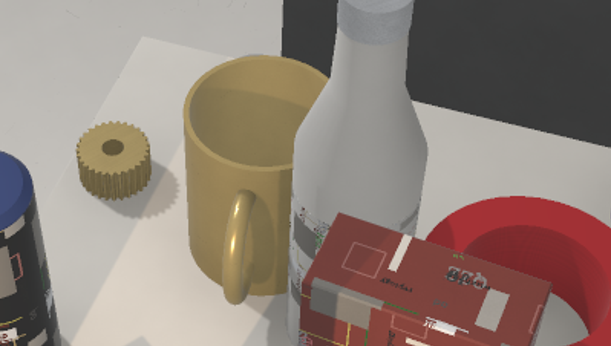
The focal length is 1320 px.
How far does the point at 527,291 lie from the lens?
0.502 m

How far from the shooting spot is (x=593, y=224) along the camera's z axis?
690 mm

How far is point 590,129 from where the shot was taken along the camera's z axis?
1260 millimetres

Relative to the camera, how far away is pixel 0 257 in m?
0.580

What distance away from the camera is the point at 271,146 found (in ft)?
2.414

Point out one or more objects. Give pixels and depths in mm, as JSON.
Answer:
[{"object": "bottle", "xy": [359, 127], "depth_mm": 561}, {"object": "mug", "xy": [245, 130], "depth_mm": 725}, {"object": "gear", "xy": [114, 161], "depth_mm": 741}]

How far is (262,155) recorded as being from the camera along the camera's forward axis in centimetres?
74.2
